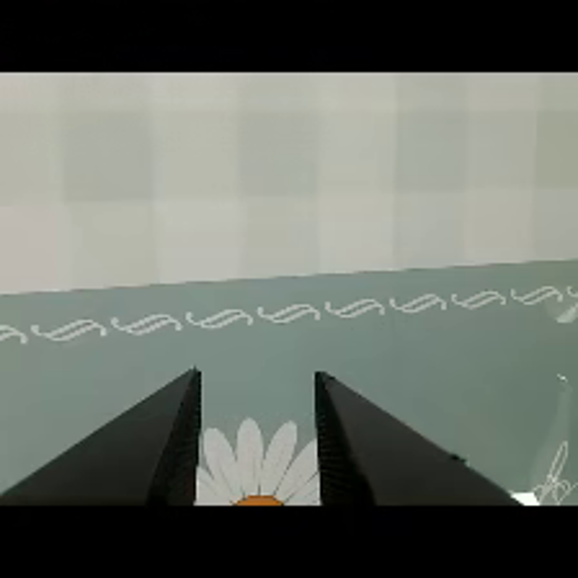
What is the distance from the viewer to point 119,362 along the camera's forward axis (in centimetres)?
29.6

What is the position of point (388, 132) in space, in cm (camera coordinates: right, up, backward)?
(5.9, 8.3, -30.9)

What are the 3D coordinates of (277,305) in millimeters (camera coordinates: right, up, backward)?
(4, -3, -310)

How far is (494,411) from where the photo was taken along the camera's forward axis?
1.145 ft

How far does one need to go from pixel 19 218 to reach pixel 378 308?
179 mm

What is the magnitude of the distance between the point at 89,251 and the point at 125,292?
2.5 centimetres

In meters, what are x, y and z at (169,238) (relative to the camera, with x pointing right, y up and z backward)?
(-0.047, 0.028, -0.292)

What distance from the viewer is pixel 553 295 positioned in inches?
13.62

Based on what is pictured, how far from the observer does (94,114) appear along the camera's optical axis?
276 millimetres

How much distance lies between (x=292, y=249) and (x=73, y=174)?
4.26 inches

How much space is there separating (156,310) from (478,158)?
0.18 meters

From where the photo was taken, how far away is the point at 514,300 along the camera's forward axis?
1.118 ft

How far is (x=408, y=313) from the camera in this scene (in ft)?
1.07

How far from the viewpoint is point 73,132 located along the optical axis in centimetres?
27.5

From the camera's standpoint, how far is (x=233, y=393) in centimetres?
31.2

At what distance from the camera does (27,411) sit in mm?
290

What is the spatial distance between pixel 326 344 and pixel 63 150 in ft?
0.51

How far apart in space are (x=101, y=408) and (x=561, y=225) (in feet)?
0.86
